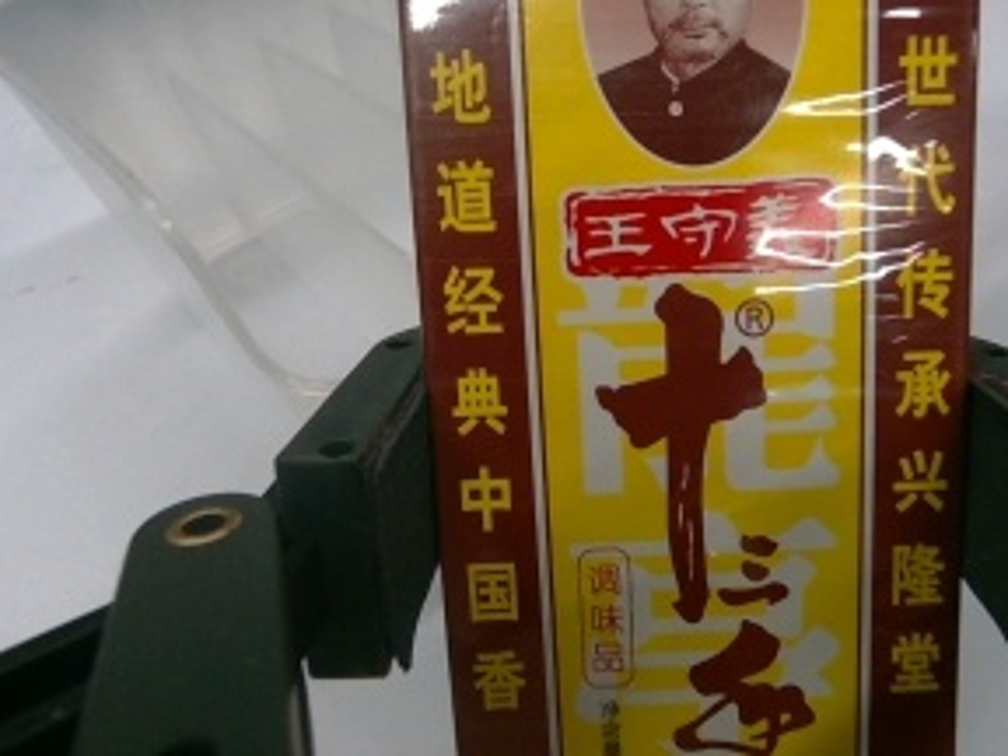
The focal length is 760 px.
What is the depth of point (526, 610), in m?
0.079
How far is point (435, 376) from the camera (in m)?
0.076
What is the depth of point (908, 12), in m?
0.069
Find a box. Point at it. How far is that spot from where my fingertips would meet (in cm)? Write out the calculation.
Where the fingertips would meet: pixel (677, 386), depth: about 11.4 cm
Box: pixel (691, 103), depth: about 7.1 cm
Forward = object depth - fingertip depth = 7.1 - 11.4 = -4.3 cm
Right of the fingertips: about -0.2 cm
Down from the fingertips: about -2.9 cm
Distance = sqrt(forward^2 + right^2 + down^2) = sqrt((-4.3)^2 + (-0.2)^2 + (-2.9)^2) = 5.2 cm
